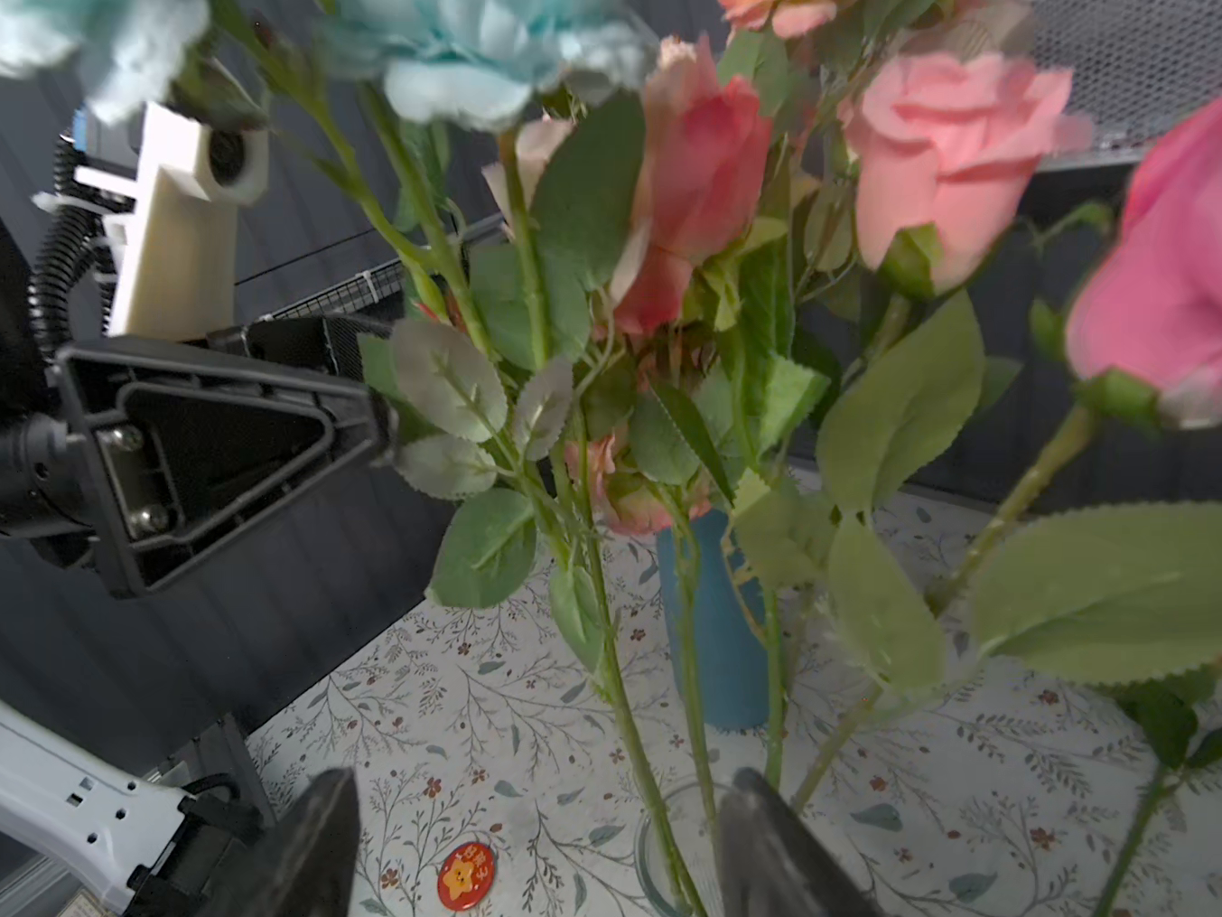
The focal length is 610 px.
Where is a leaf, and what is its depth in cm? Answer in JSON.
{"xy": [1128, 592], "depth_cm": 14.7}
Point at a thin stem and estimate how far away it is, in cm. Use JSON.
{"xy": [1159, 788], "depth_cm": 40.6}
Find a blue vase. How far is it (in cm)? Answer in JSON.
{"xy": [749, 712], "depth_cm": 51.3}
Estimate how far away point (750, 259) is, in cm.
18.8
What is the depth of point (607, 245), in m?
0.165
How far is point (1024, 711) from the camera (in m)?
0.473
